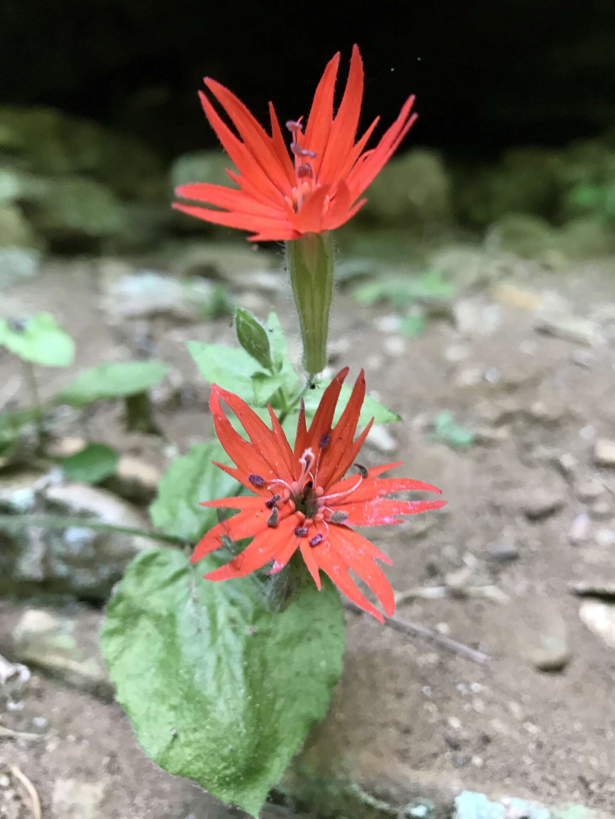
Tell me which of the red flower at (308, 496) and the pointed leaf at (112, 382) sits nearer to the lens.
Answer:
red flower
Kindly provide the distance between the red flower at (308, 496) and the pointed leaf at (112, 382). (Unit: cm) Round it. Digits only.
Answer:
9
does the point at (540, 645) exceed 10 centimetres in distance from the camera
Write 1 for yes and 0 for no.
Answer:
1
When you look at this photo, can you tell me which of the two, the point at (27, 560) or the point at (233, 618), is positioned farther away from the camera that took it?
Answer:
point at (27, 560)
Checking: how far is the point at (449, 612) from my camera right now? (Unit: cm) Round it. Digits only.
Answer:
17
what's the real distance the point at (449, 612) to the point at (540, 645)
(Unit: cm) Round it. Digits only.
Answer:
2
